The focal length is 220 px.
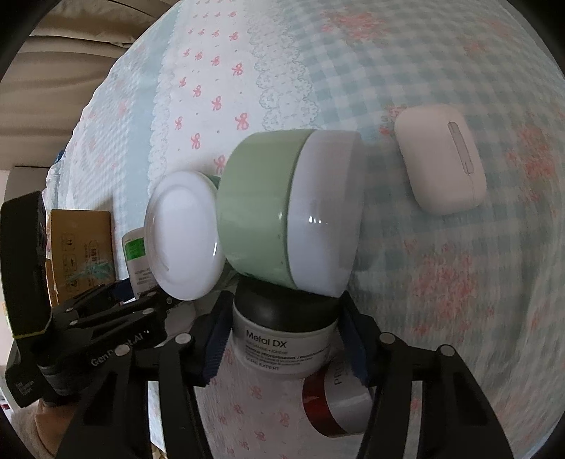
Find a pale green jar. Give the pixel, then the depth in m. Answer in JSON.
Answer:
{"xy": [292, 208], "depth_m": 0.062}

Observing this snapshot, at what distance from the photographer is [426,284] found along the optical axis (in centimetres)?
9.4

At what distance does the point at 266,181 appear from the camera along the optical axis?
65 mm

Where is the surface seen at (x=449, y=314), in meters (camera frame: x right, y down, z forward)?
(0.091, 0.040, 0.087)

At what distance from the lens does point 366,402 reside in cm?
6.9

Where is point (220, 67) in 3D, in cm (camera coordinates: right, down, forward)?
(-5.7, -16.2, 14.8)

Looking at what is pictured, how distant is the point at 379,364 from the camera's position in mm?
63

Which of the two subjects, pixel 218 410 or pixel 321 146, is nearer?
pixel 321 146

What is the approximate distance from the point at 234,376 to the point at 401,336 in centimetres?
13.1

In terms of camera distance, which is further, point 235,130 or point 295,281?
point 235,130

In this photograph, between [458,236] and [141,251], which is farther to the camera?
[141,251]

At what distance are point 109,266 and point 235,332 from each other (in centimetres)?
25.5

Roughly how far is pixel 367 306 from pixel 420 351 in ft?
0.146

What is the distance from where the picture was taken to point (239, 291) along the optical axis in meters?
0.093

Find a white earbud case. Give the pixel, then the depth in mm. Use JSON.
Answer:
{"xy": [441, 159], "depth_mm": 77}

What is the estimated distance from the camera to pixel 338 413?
72 mm

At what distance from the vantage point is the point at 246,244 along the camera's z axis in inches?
2.84

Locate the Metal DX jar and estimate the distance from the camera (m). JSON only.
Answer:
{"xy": [278, 335], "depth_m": 0.082}

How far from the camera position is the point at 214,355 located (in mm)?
75

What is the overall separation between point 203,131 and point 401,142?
14.7 centimetres
